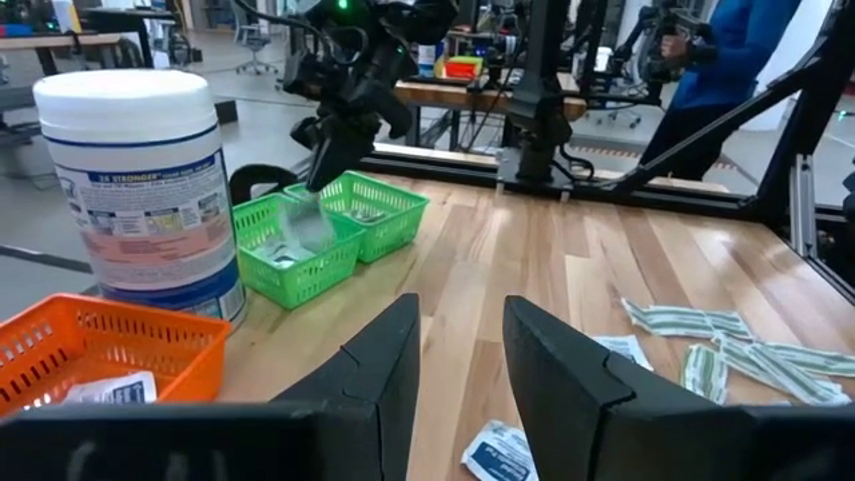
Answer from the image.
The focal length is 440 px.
the white packet near column 497, row 460 left or right of hand: right
left or right from the gripper to the orange bin near column 82, row 340: left
the green-and-white strip packet near column 704, row 368 left-right relation to gripper: right
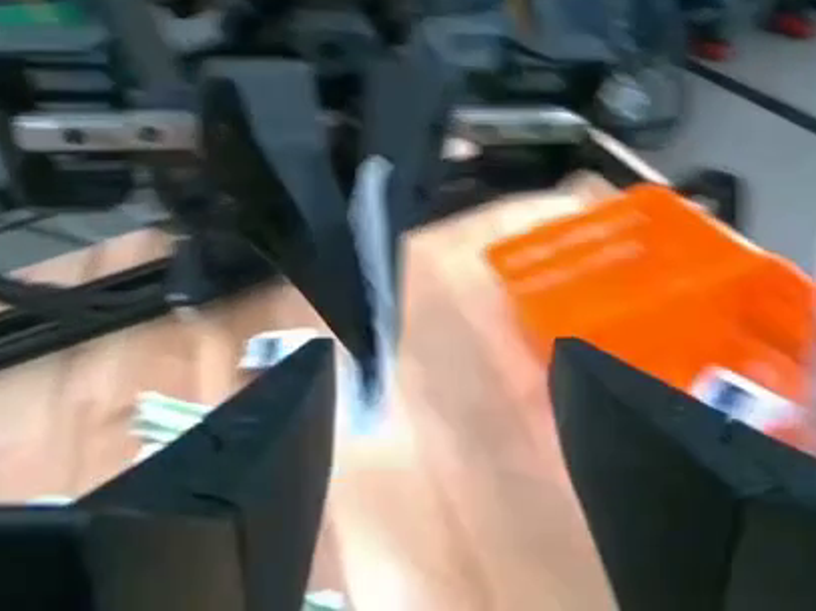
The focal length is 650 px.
the orange bin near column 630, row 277 left or right of hand: right
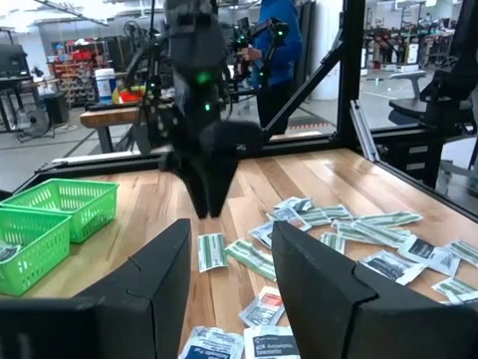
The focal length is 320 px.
the green bin near column 97, row 202 left or right of hand: left
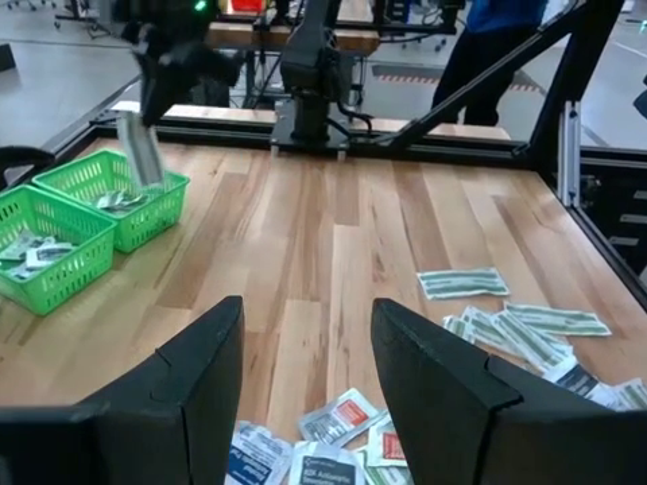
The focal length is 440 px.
the green-and-white strip packet near column 456, row 283 left or right of hand: right
